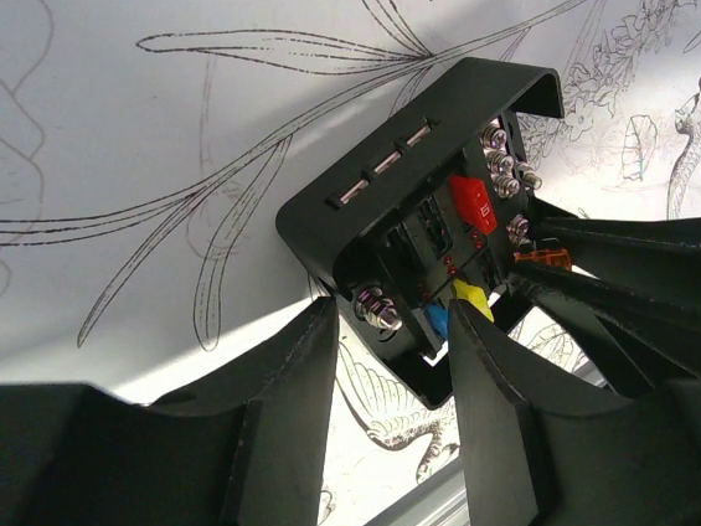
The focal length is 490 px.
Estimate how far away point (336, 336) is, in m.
0.145
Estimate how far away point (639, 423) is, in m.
0.039
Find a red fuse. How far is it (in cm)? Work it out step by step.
Pixel: (469, 194)
Edges: (456, 209), (488, 199)
Span in the image = √((488 - 456)² + (209 - 199)²) = 34 px
True span ≈ 1.0 cm
Depth = focal length × true span / span in the image = 490 × 1.0 / 34 = 14.4 cm
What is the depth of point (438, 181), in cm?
14.0
